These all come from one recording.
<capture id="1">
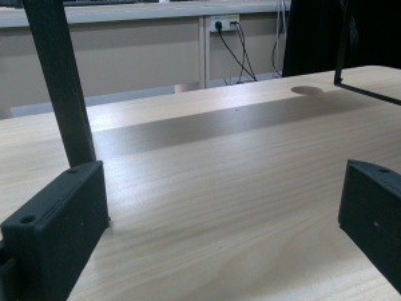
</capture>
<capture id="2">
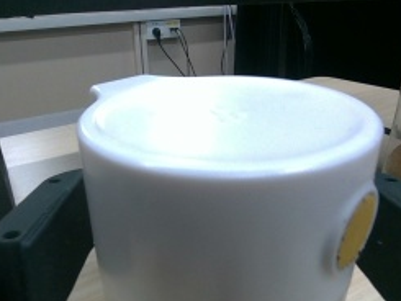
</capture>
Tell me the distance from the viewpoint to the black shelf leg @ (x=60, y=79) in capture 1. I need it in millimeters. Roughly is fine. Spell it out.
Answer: one hundred seventy-one millimetres
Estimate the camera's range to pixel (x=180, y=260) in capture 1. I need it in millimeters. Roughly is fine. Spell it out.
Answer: one hundred eighty-eight millimetres
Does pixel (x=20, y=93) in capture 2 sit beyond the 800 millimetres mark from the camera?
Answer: yes
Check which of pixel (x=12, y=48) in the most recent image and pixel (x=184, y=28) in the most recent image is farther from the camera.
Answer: pixel (x=184, y=28) in the most recent image
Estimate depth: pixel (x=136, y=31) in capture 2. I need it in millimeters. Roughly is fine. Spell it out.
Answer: one thousand four hundred seventeen millimetres
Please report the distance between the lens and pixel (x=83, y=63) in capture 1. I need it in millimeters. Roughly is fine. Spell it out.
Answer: one thousand two hundred forty-four millimetres
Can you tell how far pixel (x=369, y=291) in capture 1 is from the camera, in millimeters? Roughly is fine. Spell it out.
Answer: one hundred sixty-five millimetres
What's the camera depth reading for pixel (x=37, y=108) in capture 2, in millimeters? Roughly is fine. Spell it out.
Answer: one thousand three hundred eighteen millimetres
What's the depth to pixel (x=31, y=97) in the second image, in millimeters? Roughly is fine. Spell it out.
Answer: one thousand two hundred ninety-five millimetres
